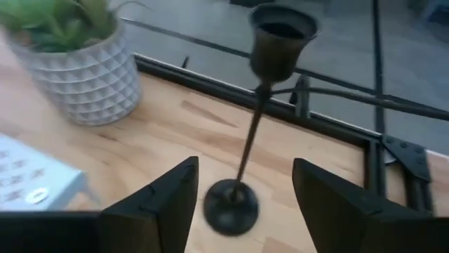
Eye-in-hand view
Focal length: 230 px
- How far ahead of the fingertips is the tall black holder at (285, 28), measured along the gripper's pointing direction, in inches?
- approximately 0.5 in
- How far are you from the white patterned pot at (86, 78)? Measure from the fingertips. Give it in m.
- approximately 0.258 m
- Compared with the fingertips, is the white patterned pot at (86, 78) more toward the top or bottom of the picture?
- top
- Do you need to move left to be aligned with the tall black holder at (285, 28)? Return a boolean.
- false
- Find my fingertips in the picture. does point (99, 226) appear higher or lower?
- lower
